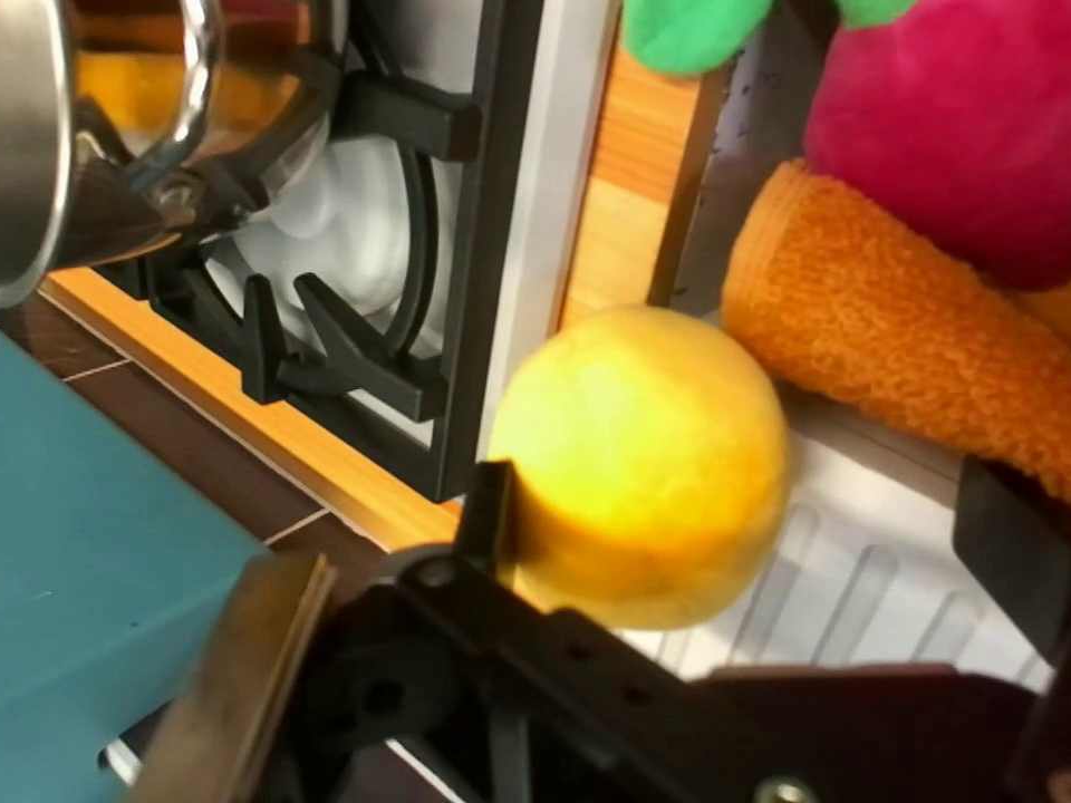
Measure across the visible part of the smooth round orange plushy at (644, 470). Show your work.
Physical size ≈ 5.6 cm
Edge pixels: (494, 431), (786, 507)
Size in pixels = √((786 − 494)² + (507 − 431)²) = 302 px
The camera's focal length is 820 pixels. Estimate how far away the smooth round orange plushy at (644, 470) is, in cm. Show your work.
Depth = focal length × physical size / size in pixels = 820 × 5.6 / 302 = 15.2 cm
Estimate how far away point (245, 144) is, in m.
0.165
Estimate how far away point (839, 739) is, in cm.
8.5
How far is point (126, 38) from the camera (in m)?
0.138
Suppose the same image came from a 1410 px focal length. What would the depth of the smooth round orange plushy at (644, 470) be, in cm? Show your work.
Depth = focal length × physical size / size in pixels = 1410 × 5.6 / 302 = 26.1 cm
